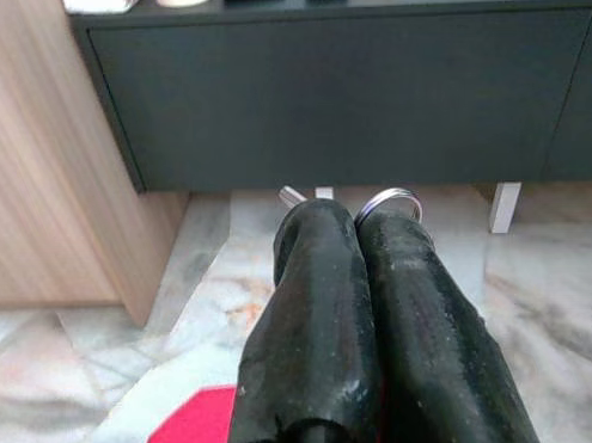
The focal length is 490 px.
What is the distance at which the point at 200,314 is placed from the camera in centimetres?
96.5

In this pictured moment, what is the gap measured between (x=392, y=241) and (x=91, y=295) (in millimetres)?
926

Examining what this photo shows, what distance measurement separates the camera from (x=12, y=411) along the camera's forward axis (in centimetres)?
85.9

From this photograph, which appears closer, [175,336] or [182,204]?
[175,336]

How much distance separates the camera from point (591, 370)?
81.5 cm

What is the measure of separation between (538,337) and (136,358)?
747 mm

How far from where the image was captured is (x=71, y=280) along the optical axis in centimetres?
87.8

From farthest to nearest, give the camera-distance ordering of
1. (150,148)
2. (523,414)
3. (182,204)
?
(182,204) → (150,148) → (523,414)

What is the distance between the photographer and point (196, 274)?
1040 millimetres

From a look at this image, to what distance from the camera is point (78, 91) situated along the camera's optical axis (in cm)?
75.1

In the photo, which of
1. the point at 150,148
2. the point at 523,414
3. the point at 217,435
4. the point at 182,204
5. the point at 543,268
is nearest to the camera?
the point at 523,414

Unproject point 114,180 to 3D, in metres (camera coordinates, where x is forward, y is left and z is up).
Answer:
(0.849, 0.318, 0.072)

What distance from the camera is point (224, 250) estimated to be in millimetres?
1085

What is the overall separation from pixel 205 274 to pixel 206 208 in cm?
20.9

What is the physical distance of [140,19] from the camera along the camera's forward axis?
70.9cm

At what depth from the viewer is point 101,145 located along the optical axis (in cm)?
80.9

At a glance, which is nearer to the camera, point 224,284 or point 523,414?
point 523,414

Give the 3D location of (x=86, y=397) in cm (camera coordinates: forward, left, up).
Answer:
(86.3, 36.7, -30.8)

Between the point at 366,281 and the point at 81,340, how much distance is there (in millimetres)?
998

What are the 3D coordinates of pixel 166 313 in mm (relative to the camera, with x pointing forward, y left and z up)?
(973, 259, -183)

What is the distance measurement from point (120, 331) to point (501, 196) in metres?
0.820

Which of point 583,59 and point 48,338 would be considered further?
point 48,338

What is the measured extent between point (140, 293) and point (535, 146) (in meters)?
0.777
